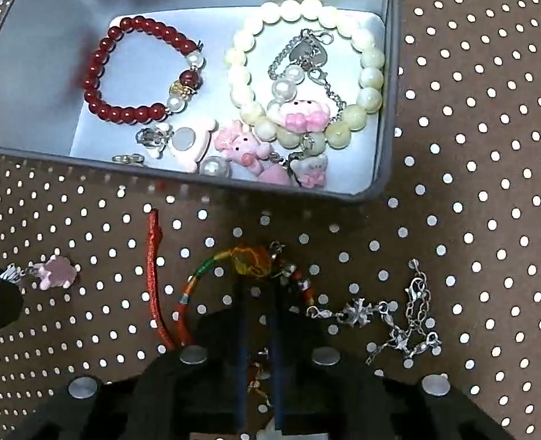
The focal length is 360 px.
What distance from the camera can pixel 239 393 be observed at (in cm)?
6.9

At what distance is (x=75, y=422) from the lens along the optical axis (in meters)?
0.05

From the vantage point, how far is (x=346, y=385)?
69mm

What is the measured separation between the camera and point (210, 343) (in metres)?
0.08

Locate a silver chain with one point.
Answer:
(401, 340)

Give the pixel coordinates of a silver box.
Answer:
(389, 65)

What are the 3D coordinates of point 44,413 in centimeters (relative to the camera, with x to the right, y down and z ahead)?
(-4.5, 4.1, 5.4)

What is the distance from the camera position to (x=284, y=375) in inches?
2.95

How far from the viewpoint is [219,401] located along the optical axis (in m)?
0.07

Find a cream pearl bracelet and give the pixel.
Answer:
(308, 65)

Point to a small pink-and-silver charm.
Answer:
(54,273)

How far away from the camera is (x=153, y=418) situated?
0.192 ft

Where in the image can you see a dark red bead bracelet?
(136, 70)

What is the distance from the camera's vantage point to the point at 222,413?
0.210 ft

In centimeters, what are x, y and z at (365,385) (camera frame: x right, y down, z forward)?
(2.0, 3.5, 6.8)
